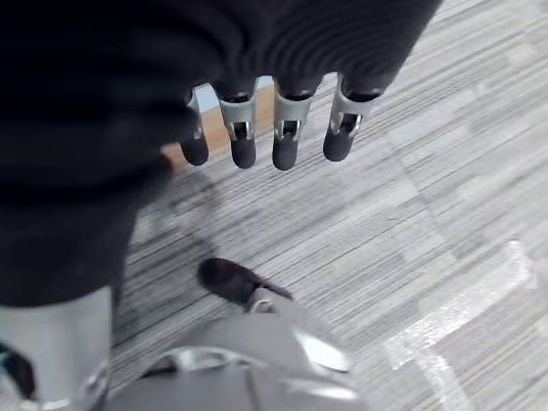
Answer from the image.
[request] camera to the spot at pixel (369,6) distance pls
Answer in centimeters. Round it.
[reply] 14 centimeters
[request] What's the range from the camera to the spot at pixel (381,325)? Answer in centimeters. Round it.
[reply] 64 centimeters
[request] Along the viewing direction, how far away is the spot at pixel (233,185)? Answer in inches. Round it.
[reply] 24 inches
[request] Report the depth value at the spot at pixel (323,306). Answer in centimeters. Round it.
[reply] 62 centimeters
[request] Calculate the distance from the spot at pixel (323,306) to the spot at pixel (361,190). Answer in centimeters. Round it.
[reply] 24 centimeters
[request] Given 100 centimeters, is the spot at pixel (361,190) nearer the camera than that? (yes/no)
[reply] Yes
